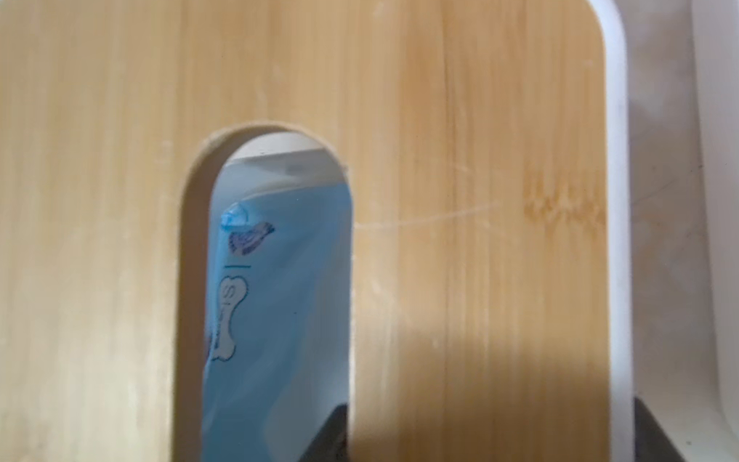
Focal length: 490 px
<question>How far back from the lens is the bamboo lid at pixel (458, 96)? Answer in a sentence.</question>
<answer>The depth of the bamboo lid at pixel (458, 96) is 0.079 meters.</answer>
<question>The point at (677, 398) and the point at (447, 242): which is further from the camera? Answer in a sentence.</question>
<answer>Of the pair the point at (677, 398) and the point at (447, 242), the one farther out is the point at (677, 398).</answer>
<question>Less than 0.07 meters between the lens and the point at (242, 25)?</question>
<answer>no</answer>
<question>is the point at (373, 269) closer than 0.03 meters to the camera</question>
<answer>no</answer>
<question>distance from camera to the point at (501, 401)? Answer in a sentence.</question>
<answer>The point at (501, 401) has a depth from the camera of 0.076 meters.</answer>
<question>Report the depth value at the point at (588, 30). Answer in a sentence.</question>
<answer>The camera is separated from the point at (588, 30) by 0.073 meters.</answer>
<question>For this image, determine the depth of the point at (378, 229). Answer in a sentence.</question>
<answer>The point at (378, 229) lies at roughly 0.083 meters from the camera.</answer>
